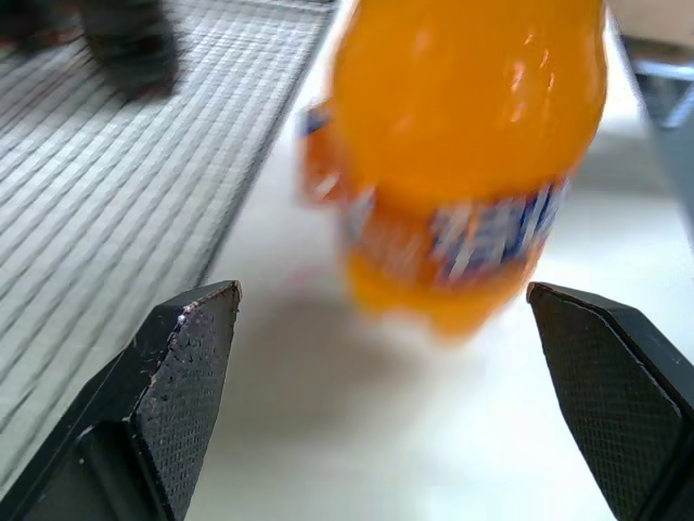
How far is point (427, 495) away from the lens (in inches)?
5.46

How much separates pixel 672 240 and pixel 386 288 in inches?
6.79

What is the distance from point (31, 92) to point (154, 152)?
107 millimetres

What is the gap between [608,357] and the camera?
0.234 feet

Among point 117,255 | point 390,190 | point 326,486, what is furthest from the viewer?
point 117,255

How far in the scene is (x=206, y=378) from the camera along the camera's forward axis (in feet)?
0.260

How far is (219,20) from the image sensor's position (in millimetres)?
330

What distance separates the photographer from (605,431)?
0.238 ft

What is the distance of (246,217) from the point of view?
0.693 ft

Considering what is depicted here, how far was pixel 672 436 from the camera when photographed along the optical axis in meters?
0.057

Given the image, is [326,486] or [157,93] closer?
[326,486]

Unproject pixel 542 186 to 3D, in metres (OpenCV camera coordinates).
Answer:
(0.041, -0.016, 0.088)

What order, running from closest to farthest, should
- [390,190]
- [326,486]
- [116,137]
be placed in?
1. [390,190]
2. [326,486]
3. [116,137]

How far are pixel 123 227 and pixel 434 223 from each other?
0.169 meters

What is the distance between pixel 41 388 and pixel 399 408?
134mm

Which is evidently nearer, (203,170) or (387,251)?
(387,251)

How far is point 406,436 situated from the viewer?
15.0cm

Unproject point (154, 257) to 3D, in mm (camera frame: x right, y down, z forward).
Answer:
(-88, -2, 195)

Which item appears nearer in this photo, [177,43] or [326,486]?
[326,486]

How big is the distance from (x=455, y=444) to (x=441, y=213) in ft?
0.312

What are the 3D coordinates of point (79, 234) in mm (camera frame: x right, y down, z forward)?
(-127, -13, 202)

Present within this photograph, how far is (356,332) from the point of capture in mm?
174

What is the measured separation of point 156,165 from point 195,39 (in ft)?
0.453
